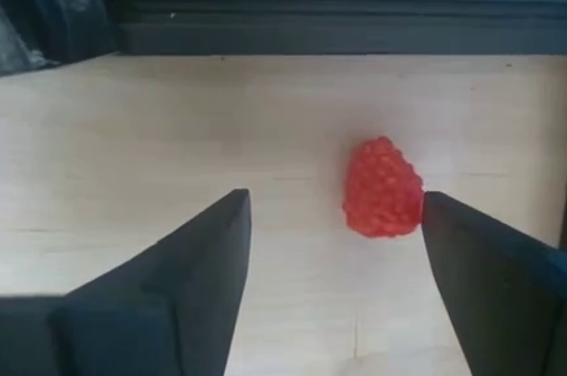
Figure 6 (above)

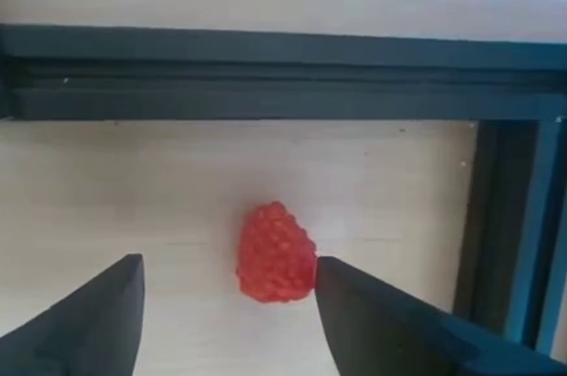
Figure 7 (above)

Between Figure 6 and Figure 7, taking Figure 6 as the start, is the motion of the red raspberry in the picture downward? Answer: Yes.
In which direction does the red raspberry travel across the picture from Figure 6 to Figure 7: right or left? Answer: Left.
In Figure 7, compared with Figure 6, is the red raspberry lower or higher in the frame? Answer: Lower.
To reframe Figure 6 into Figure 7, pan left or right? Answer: Right.
